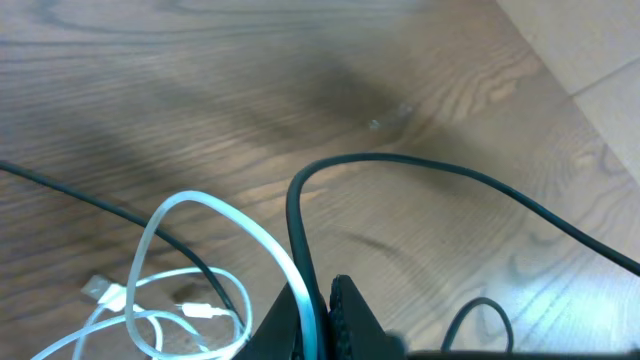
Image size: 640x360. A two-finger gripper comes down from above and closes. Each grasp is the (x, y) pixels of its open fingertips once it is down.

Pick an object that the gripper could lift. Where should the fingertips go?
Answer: [[224, 226], [271, 235]]

